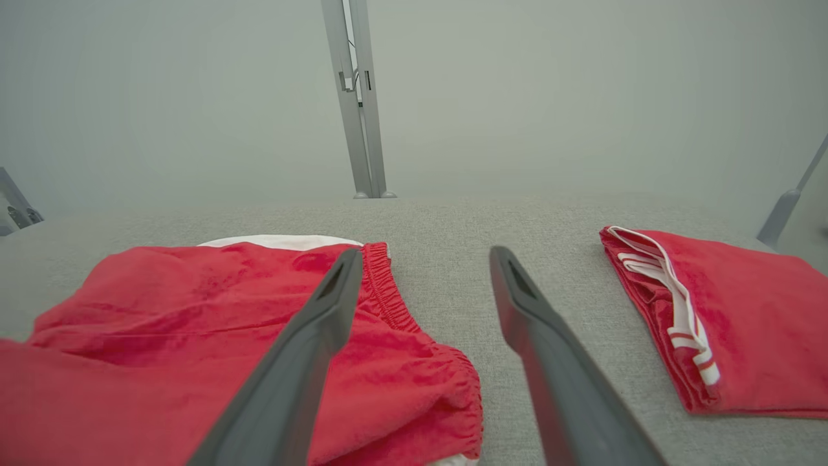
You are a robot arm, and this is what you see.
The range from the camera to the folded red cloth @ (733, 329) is 20.0 centimetres.
